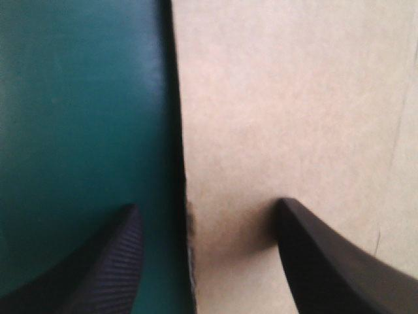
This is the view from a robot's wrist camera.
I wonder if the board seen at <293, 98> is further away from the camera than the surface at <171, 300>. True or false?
False
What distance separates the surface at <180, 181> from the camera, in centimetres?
It's roughly 12.1 centimetres from the lens.
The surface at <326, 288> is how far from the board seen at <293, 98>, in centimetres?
roughly 5.9 centimetres
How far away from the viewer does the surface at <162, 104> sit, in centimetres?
Maybe 10.9 centimetres.
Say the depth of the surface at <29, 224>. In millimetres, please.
Somewhere near 112 millimetres.
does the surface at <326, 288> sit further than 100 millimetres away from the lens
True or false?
False
